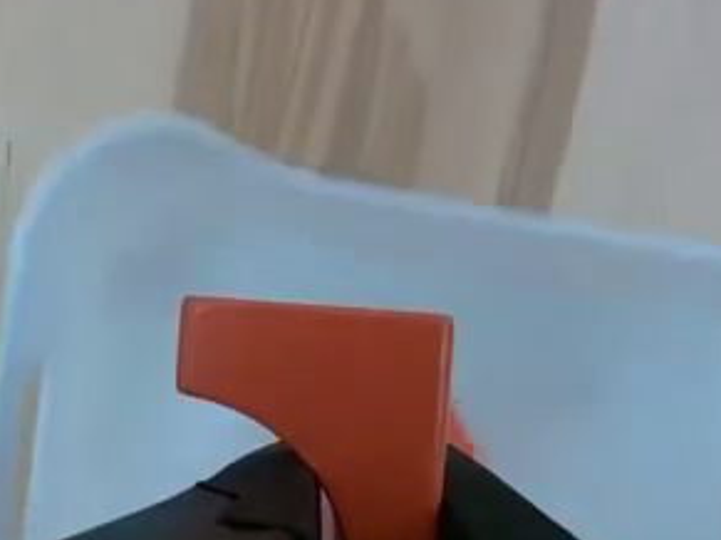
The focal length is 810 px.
Between the orange block at (355, 395) and the spot at (585, 177), the nearer to the camera turns out to be the orange block at (355, 395).
Compared with the spot at (358, 345), the spot at (625, 23) is farther from the lens by 15.3 centimetres.
Depth comparison of the spot at (298, 345) and the spot at (704, 350): the farther is the spot at (704, 350).
The estimated distance from the spot at (625, 23) to the orange block at (355, 395) is 18.7 centimetres.
The camera sees the spot at (38, 142) at a depth of 19.3 centimetres.
